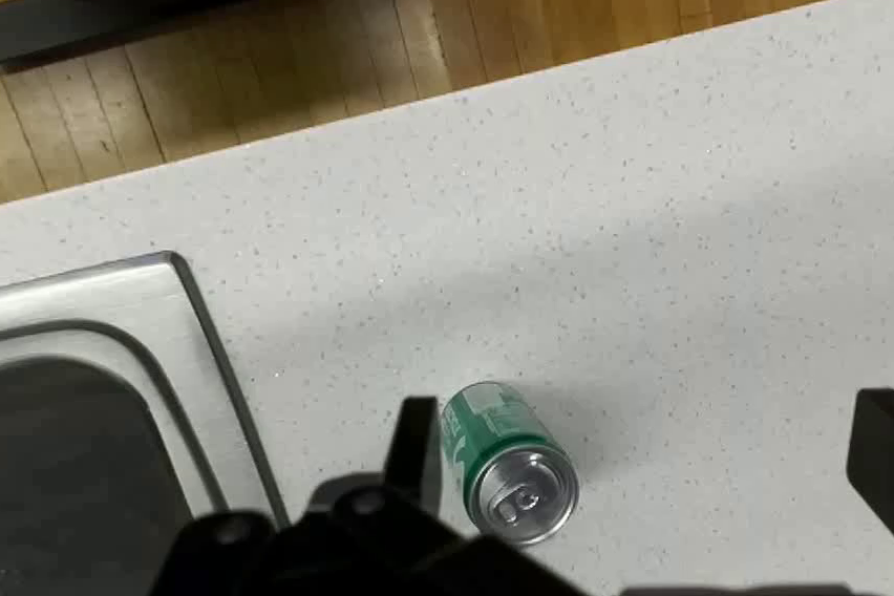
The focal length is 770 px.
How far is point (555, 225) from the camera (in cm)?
43.9
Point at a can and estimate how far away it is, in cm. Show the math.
Location: (506, 456)
Edge pixels: (458, 483), (555, 441)
Span in the image = √((555 - 458)² + (483 - 441)²) = 106 px
Real span ≈ 5.2 cm
Distance from the camera = focal length · real span / span in the image = 770 · 5.2 / 106 = 37.8 cm
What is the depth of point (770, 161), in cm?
45.5
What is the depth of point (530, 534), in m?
0.378
